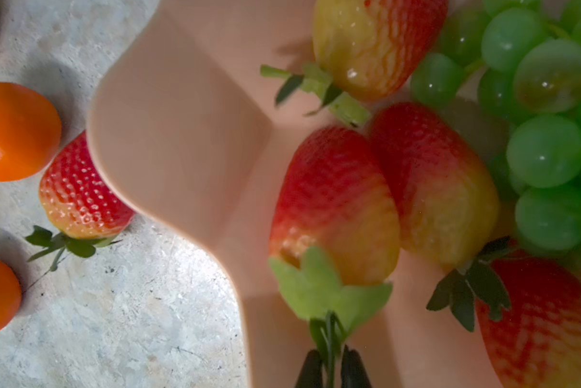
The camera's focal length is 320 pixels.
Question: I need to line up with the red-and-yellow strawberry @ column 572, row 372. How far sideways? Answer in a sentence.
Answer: Seen from the wrist camera, the red-and-yellow strawberry @ column 572, row 372 is offset from the fingertips by 2.6 in right.

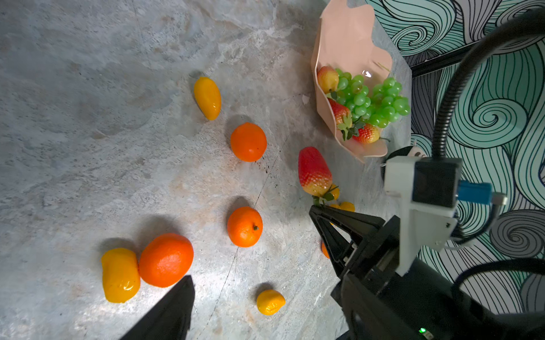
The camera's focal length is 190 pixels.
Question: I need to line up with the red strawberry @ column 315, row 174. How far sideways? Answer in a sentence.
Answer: Seen from the wrist camera, the red strawberry @ column 315, row 174 is offset from the fingertips by 2.3 in right.

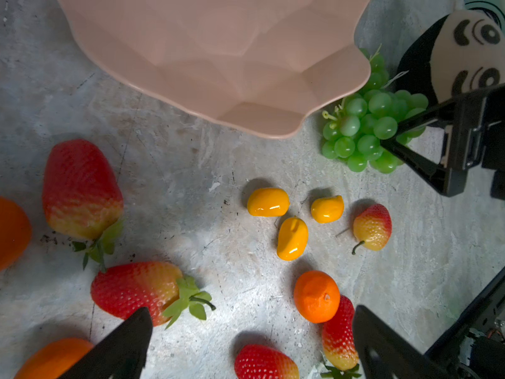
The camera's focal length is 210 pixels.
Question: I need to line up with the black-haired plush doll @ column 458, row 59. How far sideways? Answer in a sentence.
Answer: Seen from the wrist camera, the black-haired plush doll @ column 458, row 59 is offset from the fingertips by 8.8 in right.

